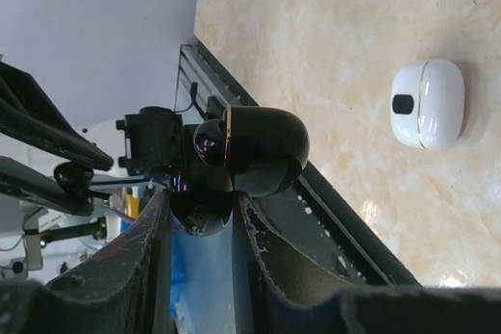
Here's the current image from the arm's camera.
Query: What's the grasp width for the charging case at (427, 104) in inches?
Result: 1.6
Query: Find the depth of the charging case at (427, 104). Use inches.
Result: 9.3
